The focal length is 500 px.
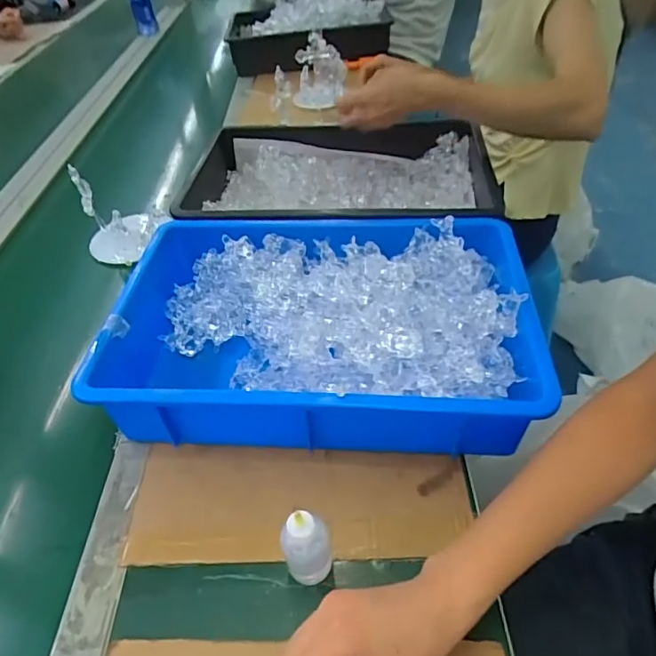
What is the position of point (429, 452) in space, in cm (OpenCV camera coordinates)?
(9.5, 11.6, 47.1)

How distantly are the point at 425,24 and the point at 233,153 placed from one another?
1.085m

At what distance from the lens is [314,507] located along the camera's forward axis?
44.8cm

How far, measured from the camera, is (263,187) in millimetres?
815

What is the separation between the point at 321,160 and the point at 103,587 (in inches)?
25.93

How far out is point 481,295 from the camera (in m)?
0.499

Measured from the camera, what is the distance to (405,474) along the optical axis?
0.460 m

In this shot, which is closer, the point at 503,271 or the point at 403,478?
the point at 403,478

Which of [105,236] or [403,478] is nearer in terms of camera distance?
[403,478]

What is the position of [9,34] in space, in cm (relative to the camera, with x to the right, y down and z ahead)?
(-122.5, -112.9, 193.9)

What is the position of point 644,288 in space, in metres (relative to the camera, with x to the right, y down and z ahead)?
(0.825, -0.103, 1.313)

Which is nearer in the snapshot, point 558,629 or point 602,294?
point 558,629

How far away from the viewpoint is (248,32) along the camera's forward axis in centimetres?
147.0

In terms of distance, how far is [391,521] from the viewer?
17.00 inches

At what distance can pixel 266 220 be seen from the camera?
598 millimetres

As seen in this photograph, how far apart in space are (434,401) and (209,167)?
58.1 centimetres

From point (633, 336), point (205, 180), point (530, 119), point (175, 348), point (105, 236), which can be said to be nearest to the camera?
point (175, 348)

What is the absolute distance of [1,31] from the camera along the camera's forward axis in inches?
75.57

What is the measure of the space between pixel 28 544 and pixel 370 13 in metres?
1.339

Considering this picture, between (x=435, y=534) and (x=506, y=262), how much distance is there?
31.2cm

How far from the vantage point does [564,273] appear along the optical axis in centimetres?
164.5

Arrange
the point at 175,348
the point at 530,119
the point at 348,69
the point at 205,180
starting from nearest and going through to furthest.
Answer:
the point at 175,348, the point at 530,119, the point at 205,180, the point at 348,69

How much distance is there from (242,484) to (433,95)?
0.564 m
